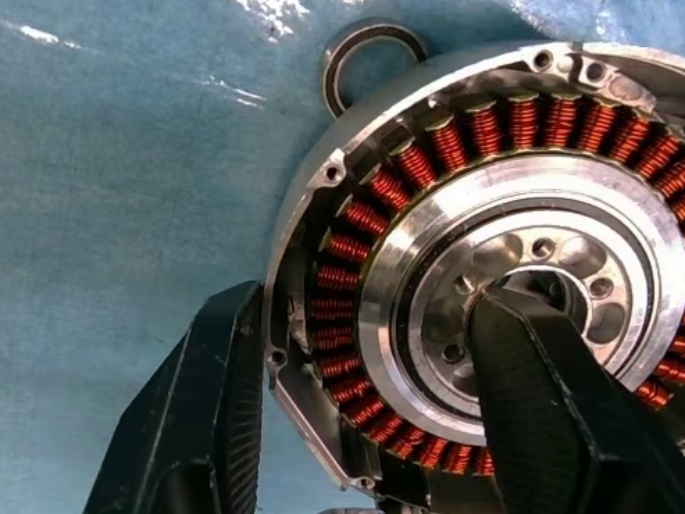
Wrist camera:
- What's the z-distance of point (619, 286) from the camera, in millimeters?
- Its depth is about 104 millimeters.
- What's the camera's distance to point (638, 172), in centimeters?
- 10.0 centimeters or so.
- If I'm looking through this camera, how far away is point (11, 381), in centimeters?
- Point (11, 381) sits about 12.7 centimeters away.
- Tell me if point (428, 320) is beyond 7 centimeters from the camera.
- Yes
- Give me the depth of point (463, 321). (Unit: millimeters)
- Roughly 104 millimeters from the viewpoint.
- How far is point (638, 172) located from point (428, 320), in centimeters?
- Estimated: 4.5 centimeters.
